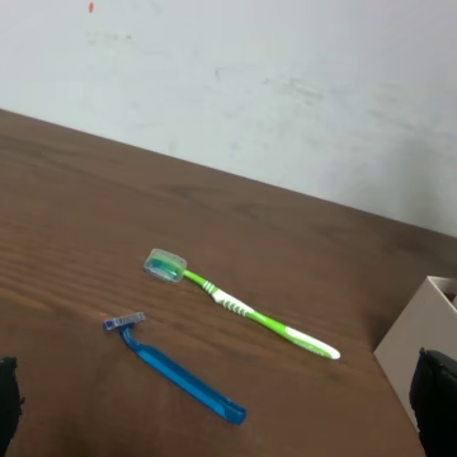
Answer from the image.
1. What offset, measured in the gripper's frame, separates the fingertips from the blue razor @ (x=217, y=401) (cm)? Positive means right and down and forward.
0.8, 15.4, 12.7
2. How far to the side of the end effector does the green toothbrush @ (x=166, y=265) lie (cm)? Positive means right.
-3.6
3. Would the hand remain short of the green toothbrush @ (x=166, y=265) following a 40 centimeters forward move along its axis?
no
